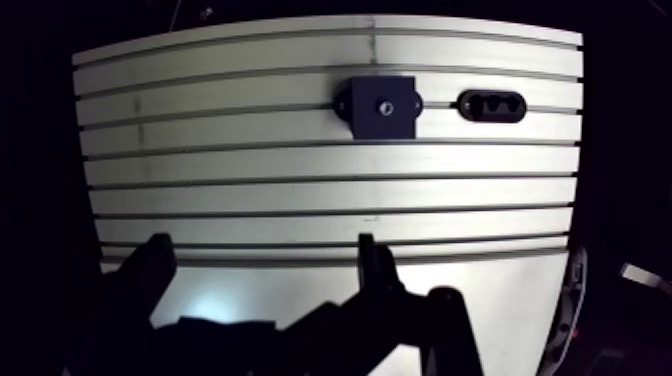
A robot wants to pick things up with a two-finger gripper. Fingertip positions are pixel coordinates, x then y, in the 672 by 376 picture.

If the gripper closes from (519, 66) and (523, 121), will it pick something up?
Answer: No

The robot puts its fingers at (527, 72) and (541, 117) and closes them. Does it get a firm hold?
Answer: No

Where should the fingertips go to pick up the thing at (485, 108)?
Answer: [[493, 85], [495, 129]]

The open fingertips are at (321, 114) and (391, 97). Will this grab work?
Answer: No

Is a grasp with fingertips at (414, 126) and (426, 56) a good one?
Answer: No

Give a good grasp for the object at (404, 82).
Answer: [[345, 106], [418, 107]]

